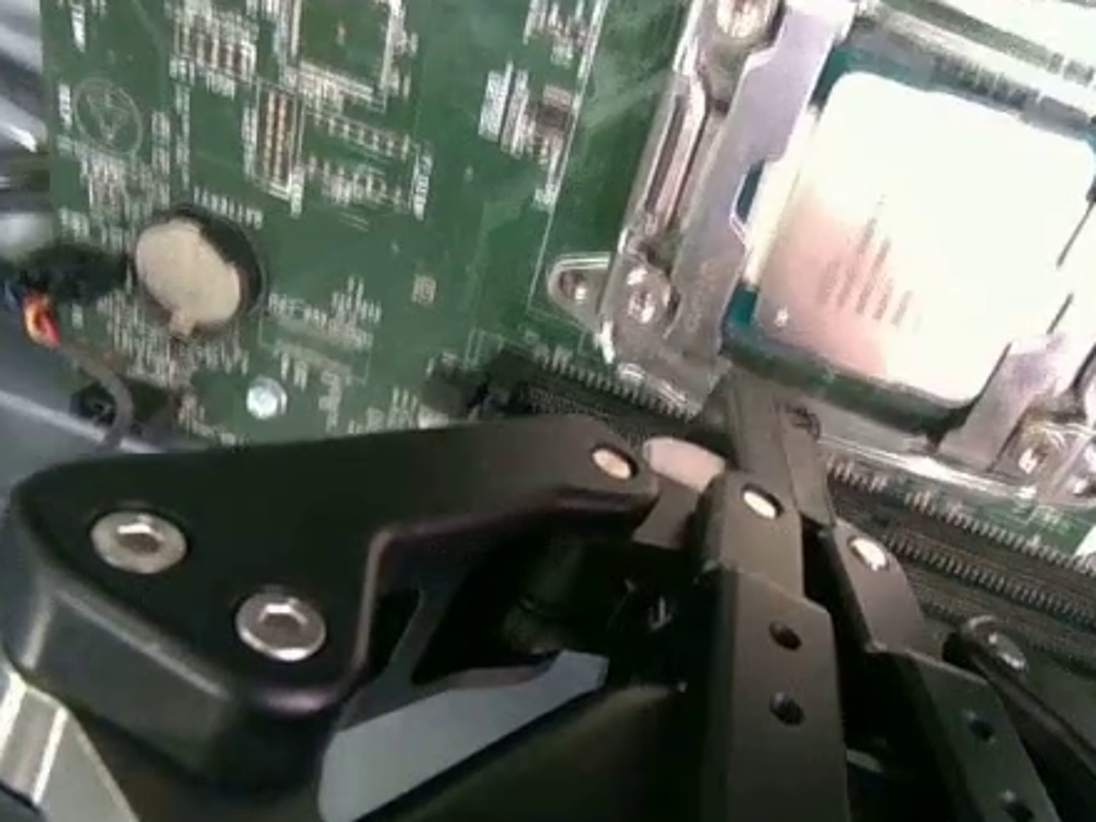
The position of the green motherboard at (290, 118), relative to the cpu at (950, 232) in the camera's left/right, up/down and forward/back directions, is 0.105 m left, 0.024 m up and 0.018 m forward.
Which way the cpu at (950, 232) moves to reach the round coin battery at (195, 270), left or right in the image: left.
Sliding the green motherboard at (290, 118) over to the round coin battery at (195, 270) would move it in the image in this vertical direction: down.
